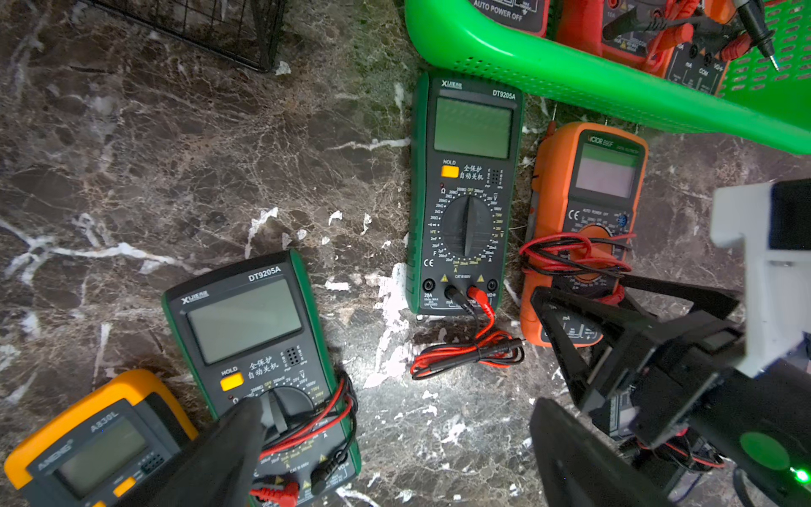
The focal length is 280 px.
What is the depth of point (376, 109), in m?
0.217
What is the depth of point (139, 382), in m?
0.180
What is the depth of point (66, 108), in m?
0.173
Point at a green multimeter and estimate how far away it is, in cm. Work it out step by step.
Pixel: (465, 197)
Opposite edges: (411, 191), (511, 195)
Size in the image = √((511 − 411)² + (195 − 191)²) = 100 px
Physical size ≈ 8.1 cm
Distance from the camera = focal length × physical size / size in the image = 280 × 8.1 / 100 = 22.7 cm
